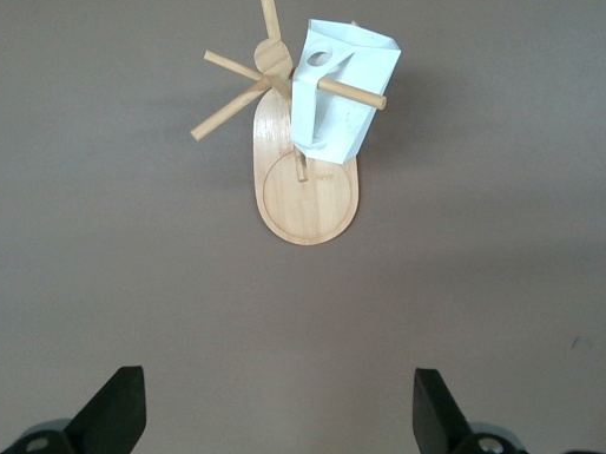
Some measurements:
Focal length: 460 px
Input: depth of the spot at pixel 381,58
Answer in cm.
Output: 35.0 cm
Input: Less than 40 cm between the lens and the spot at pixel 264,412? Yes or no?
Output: no
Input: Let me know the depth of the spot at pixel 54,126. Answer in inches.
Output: 25.0 in
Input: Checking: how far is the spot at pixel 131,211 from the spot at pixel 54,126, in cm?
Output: 15.8 cm
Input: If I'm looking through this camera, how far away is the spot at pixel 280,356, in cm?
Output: 66.2 cm
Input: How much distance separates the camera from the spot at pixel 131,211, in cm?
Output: 64.5 cm
